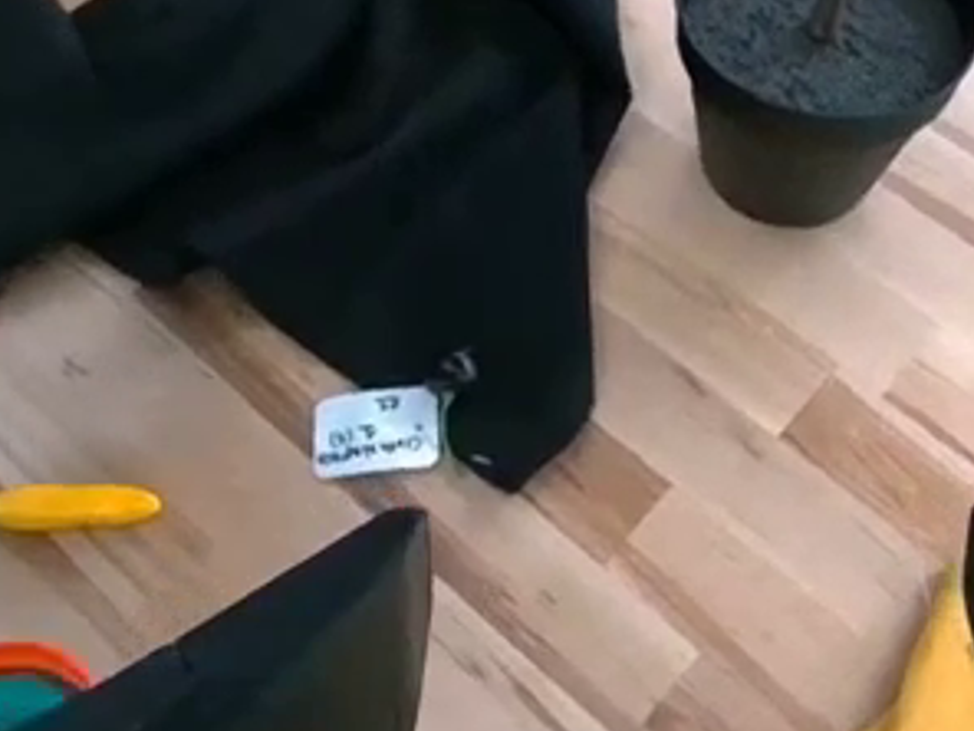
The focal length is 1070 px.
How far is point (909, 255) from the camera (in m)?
0.481
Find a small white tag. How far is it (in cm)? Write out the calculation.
Pixel: (373, 426)
Endpoints: (314, 439), (438, 424)
Apparent size = √((438 − 314)² + (439 − 424)²) = 125 px
Actual size ≈ 5.1 cm
Distance = focal length × actual size / apparent size = 1070 × 5.1 / 125 = 43.7 cm
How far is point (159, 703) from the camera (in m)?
0.066
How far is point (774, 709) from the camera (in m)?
0.389
